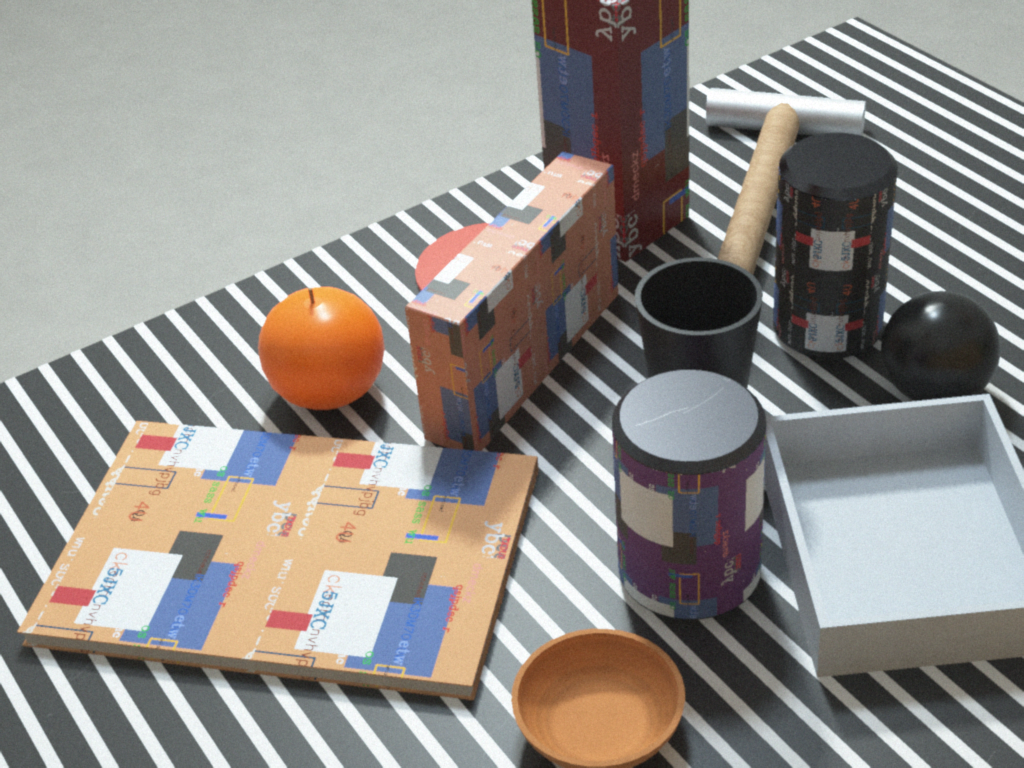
Distance of the bowl at 598,699 from the lens?
Around 78.4 cm.
How far away does the box at 514,302 sit from the point where this was shot?
Around 91.1 cm.
the depth at the surface at 874,538?
Around 85.3 cm.
Find the depth of the surface at 334,545.
Around 86.7 cm.
